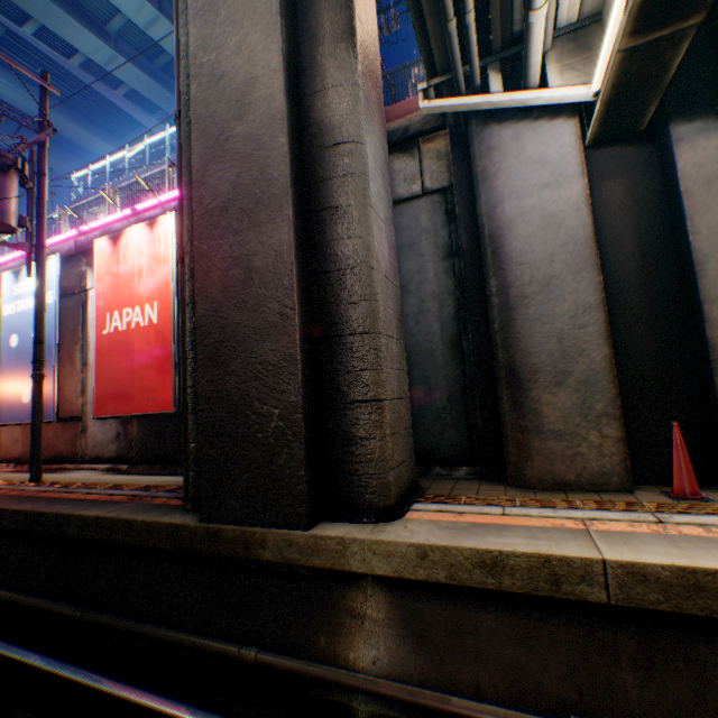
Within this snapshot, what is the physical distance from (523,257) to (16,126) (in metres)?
54.2

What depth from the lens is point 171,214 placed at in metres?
7.93

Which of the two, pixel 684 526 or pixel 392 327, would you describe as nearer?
pixel 684 526

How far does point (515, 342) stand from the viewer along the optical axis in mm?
4891

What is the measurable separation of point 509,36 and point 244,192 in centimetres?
387

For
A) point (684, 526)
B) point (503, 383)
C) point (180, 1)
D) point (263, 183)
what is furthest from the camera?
point (180, 1)

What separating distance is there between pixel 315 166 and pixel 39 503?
22.9ft

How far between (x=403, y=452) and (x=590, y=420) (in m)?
2.37

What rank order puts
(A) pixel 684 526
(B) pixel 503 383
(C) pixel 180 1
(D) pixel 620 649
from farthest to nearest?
(C) pixel 180 1 > (B) pixel 503 383 > (A) pixel 684 526 > (D) pixel 620 649

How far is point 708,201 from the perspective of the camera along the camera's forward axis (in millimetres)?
4188

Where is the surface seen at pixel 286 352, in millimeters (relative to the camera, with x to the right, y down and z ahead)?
(-823, -70, 4082)

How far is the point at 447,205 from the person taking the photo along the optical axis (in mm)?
6262

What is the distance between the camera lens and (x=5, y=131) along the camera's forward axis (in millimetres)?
36000

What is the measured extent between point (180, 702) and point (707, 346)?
618 centimetres

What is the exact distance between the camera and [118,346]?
830 cm

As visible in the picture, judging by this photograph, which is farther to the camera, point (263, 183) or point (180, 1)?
point (180, 1)

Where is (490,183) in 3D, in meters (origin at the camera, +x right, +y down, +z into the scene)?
(1.90, -2.54, 5.18)

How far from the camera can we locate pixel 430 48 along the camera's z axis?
4.86 m

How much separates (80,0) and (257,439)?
38.5 metres

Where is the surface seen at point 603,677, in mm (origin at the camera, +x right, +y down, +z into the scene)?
(1779, 2319, 2617)

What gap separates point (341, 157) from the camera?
4453 millimetres

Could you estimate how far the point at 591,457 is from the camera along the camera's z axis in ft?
14.6

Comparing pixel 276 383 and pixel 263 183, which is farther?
pixel 263 183
